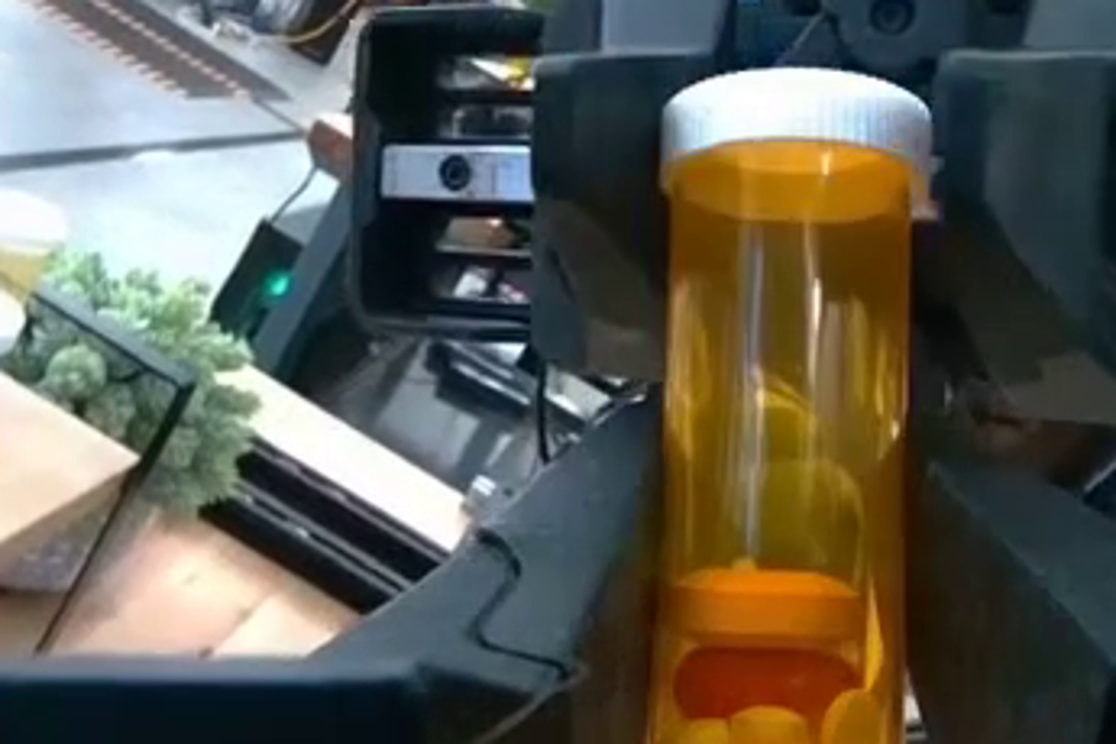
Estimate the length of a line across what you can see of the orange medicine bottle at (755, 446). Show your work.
True size ≈ 2.1 cm
Edge pixels: (663, 445), (899, 450)
Size in the image = √((899 − 663)² + (450 − 445)²) = 236 px
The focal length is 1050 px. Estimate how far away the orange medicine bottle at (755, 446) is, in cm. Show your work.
Depth = focal length × true size / size in the image = 1050 × 2.1 / 236 = 9.3 cm
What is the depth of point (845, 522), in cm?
8.9
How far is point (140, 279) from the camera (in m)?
0.47
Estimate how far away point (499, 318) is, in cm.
16.1
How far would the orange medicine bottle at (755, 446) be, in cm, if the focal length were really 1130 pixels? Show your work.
Depth = focal length × true size / size in the image = 1130 × 2.1 / 236 = 10.1 cm
